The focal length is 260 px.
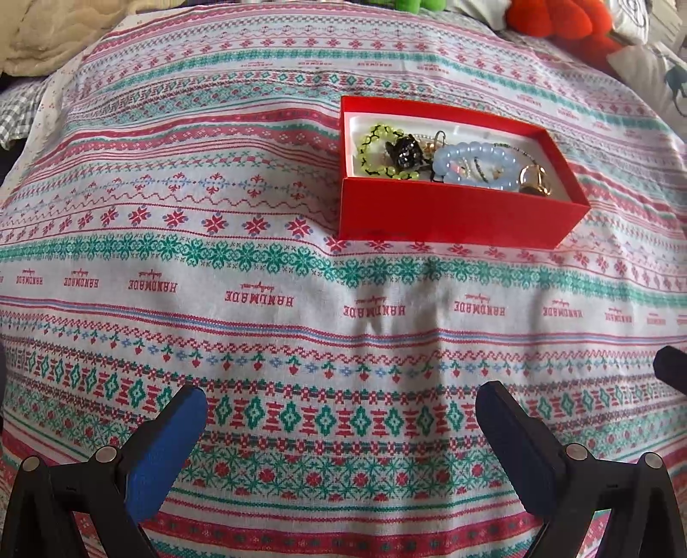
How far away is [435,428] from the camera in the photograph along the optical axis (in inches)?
6.23

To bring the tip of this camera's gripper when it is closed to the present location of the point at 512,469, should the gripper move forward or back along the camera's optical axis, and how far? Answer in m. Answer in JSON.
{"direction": "back", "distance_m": 0.056}

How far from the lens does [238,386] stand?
0.160m

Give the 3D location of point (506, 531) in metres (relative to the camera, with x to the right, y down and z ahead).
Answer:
(0.098, 0.147, 0.127)

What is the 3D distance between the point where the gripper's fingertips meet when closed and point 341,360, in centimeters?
4.4

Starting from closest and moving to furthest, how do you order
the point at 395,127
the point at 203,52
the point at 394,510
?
the point at 394,510 → the point at 395,127 → the point at 203,52

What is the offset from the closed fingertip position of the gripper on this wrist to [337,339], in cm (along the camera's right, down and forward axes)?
(-0.3, -0.5, 4.9)

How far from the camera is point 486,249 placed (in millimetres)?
216

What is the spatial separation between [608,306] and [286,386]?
0.262 m

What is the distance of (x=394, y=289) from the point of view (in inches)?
7.75

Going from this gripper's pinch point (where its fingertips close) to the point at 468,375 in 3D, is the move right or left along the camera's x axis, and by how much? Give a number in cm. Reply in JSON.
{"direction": "right", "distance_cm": 7.5}

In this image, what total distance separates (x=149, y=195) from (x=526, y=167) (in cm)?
29.1

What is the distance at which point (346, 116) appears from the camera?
8.49 inches

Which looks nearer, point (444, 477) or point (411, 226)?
point (444, 477)

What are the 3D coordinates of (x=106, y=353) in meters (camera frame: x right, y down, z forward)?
(-0.154, 0.042, 0.158)

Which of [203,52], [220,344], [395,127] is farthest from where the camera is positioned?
[203,52]

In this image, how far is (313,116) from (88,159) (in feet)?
0.768

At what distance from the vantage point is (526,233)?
0.674ft

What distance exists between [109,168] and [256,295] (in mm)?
198

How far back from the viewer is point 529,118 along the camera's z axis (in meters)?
0.307

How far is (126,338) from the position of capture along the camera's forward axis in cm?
16.3

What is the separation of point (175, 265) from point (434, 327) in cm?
16.8

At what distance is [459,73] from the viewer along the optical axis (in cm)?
31.8

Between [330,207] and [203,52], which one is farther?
[203,52]

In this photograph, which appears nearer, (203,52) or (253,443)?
(253,443)

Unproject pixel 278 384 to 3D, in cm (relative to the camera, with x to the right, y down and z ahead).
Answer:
(-3.5, 5.2, 16.2)

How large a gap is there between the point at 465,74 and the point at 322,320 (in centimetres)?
37.1
